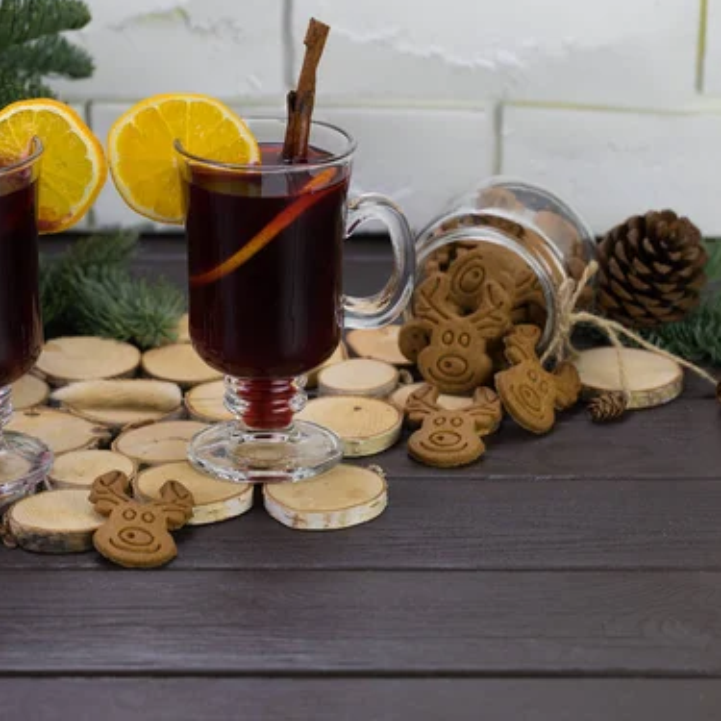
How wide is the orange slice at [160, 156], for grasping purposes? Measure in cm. about 5.7 cm
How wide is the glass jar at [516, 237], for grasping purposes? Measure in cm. about 7.6 cm
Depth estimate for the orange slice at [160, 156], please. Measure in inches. about 38.7 in
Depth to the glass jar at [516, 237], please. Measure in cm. about 109.7 cm
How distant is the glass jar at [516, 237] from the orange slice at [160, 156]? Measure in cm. about 19.9 cm
